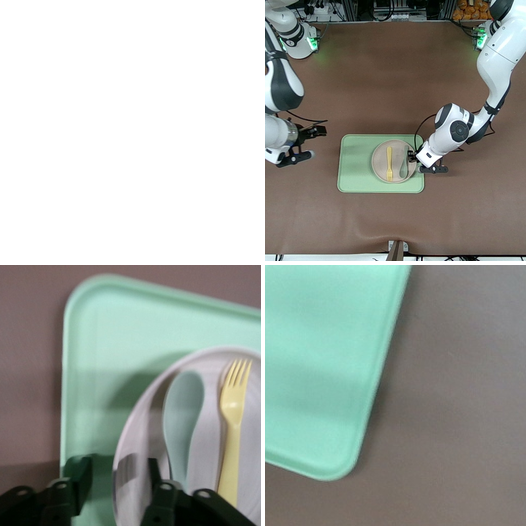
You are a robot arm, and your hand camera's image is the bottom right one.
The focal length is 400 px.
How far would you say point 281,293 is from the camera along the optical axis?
0.330 metres

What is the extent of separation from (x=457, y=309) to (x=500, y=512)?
0.182 metres

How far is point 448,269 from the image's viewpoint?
1.011 ft

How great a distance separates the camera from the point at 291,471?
0.376 meters

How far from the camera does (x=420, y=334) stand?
1.063 feet

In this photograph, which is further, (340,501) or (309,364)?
(340,501)

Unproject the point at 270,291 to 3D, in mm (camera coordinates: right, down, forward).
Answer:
(-105, -87, 331)

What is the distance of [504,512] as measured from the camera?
0.354 metres

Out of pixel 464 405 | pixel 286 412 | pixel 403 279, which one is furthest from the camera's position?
pixel 286 412

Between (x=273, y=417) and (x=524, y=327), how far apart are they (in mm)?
228

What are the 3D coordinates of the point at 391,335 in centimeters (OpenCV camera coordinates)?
(-0.4, -4.9, 32.6)

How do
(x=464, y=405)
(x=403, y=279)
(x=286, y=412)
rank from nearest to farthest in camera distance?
1. (x=403, y=279)
2. (x=464, y=405)
3. (x=286, y=412)

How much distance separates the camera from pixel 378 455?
1.174 feet

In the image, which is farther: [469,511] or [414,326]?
[469,511]

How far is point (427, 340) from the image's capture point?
324mm

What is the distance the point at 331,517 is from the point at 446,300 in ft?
0.755

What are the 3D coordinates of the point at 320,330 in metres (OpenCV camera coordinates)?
(-0.063, -0.054, 0.333)

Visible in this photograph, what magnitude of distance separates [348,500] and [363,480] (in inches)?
1.12

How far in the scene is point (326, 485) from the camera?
37.5 cm

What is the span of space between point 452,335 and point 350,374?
0.091 m

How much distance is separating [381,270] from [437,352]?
78 millimetres

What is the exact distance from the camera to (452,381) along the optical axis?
0.330m
